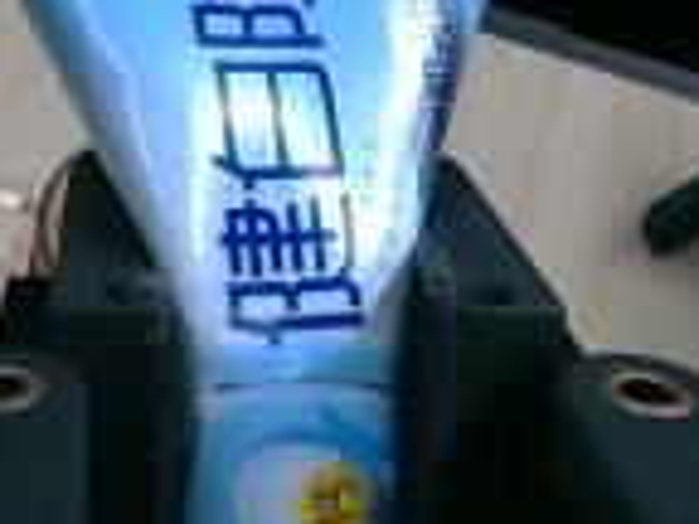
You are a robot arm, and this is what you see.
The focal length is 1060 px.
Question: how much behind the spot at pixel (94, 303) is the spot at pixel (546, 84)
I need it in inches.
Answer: 16.3 in

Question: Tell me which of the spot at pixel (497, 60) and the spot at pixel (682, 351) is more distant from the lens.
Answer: the spot at pixel (497, 60)

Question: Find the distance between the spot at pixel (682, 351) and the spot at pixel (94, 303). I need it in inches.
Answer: 13.8 in

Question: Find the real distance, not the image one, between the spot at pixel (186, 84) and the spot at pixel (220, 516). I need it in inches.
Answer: 1.3 in

